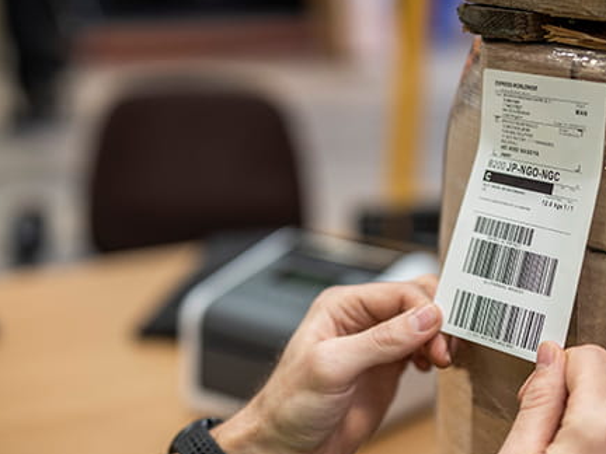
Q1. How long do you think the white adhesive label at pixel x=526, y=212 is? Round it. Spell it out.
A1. Twenty-one centimetres.

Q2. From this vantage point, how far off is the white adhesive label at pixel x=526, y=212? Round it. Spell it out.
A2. One hundred twenty-nine centimetres.

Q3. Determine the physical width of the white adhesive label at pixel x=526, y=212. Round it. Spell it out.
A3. Nine centimetres.

